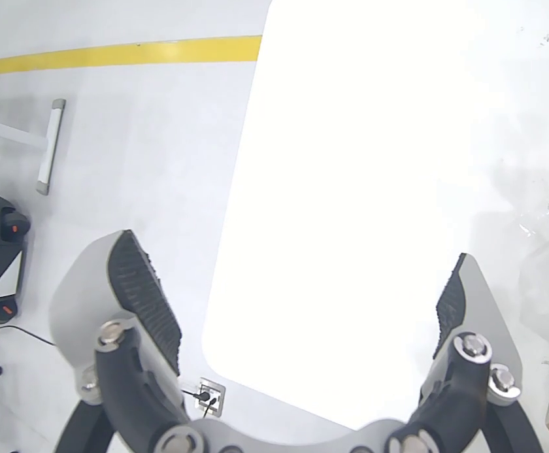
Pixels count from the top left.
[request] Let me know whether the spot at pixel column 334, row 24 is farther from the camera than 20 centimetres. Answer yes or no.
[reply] Yes.
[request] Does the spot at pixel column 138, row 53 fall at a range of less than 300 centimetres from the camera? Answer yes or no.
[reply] Yes.
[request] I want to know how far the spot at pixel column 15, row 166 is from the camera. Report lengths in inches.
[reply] 68.6
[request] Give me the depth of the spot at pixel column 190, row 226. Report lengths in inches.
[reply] 49.3
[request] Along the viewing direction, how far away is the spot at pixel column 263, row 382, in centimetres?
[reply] 42.2
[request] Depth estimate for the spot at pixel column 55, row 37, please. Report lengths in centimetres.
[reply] 171.4
